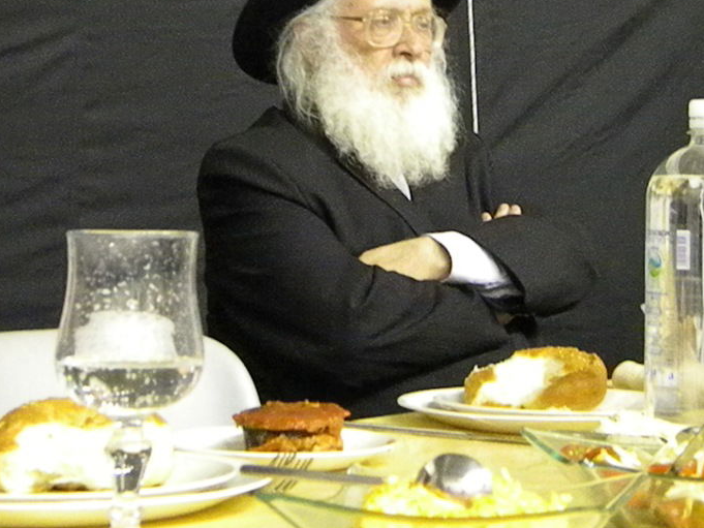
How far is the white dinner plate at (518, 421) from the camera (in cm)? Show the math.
Edges: (399, 405), (643, 408)
True size ≈ 21.0 cm
Size in pixels = sqrt((643 - 399)^2 + (408 - 405)^2) = 244 px
Focal length ≈ 1710 px
Distance = focal length * true size / size in pixels = 1710 * 21.0 / 244 = 147.2 cm
